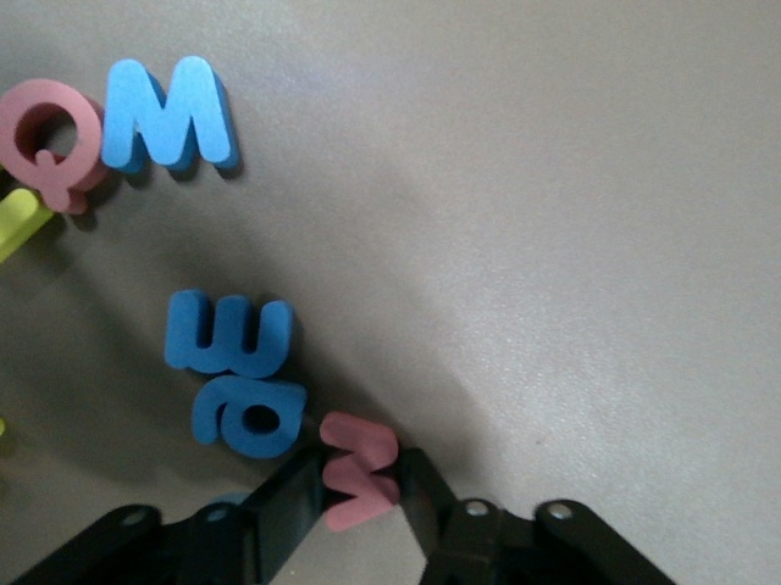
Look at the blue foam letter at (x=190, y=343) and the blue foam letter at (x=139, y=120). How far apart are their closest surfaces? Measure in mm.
Approximately 37 mm.
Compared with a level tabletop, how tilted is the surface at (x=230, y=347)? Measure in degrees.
Approximately 1 degree.
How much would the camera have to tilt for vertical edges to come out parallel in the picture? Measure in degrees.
Approximately 88 degrees.
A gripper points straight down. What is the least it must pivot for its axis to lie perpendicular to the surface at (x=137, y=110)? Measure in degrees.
Approximately 1 degree.
